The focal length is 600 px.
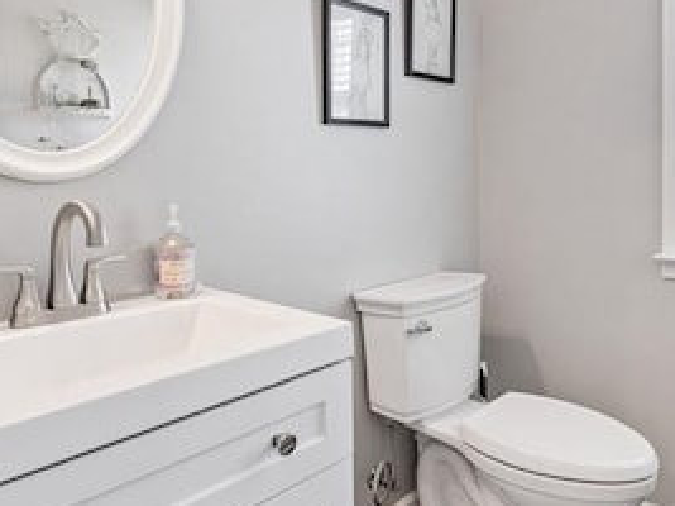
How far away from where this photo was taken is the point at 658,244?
5.77 feet

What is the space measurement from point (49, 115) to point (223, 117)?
0.38 meters

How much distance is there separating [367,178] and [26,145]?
924 millimetres

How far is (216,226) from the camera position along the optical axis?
4.74ft

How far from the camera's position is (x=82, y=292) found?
1229mm

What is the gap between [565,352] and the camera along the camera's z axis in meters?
2.03

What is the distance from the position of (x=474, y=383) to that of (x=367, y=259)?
20.7 inches

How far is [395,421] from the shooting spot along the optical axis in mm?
1787

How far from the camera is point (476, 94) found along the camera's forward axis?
6.99ft

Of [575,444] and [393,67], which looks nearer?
[575,444]

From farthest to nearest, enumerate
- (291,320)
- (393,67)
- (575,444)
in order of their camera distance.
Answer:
(393,67)
(575,444)
(291,320)

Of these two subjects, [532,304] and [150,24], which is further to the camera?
[532,304]

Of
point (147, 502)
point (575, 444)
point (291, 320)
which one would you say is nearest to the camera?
point (147, 502)

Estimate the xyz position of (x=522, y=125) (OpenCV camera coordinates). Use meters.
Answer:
(0.66, -0.46, 2.02)

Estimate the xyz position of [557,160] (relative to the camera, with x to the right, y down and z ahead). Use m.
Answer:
(0.75, -0.32, 1.94)

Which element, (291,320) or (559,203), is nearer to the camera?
(291,320)

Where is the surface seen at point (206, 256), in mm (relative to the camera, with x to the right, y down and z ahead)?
(-300, -3, 1439)

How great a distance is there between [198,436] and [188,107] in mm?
766

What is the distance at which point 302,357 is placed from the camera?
3.35 ft

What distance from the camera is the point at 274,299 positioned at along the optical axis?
62.0 inches

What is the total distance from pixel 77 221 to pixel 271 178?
50 cm

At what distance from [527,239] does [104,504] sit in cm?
162

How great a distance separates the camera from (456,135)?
207 centimetres
